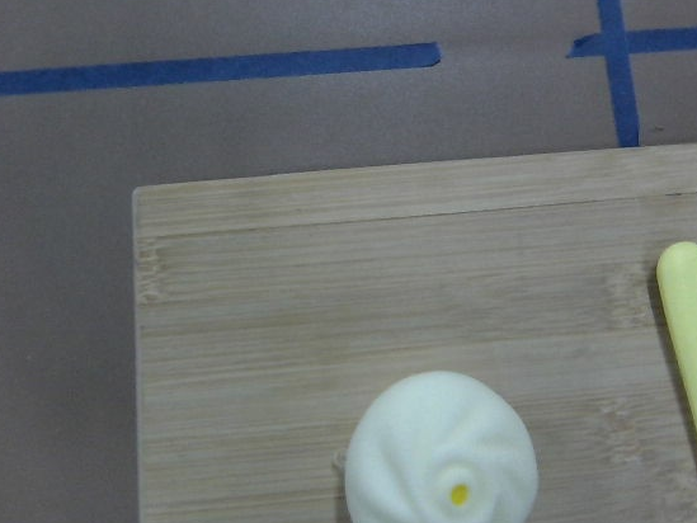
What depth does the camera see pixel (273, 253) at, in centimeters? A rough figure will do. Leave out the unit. 20
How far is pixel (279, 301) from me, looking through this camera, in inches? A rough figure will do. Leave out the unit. 8
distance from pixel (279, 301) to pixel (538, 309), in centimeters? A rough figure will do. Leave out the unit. 9
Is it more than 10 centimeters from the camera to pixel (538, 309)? yes
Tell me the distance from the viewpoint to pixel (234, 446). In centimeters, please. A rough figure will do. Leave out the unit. 19
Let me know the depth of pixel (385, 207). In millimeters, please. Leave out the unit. 207
